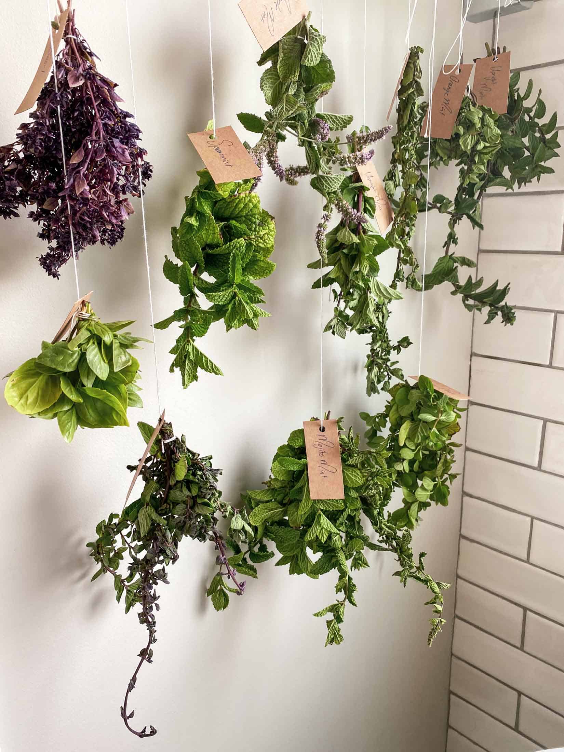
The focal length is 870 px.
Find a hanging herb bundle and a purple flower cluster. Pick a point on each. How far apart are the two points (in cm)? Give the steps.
Hanging herb bundle: pixel (163, 533), depth ≈ 89.5 cm
Purple flower cluster: pixel (367, 137), depth ≈ 94.9 cm
Gap in the image plane ≈ 47.4 cm
Depth gap = 94.9 − 89.5 = 5.4 cm
Straight-line distance = √(gap in the image plane² + depth gap²) = √(47.4² + 5.4²) = 47.7 cm
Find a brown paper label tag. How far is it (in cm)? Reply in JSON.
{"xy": [43, 65], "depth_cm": 76.6}
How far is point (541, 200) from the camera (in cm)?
126.2
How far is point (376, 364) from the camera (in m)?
1.142
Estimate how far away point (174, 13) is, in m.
0.912
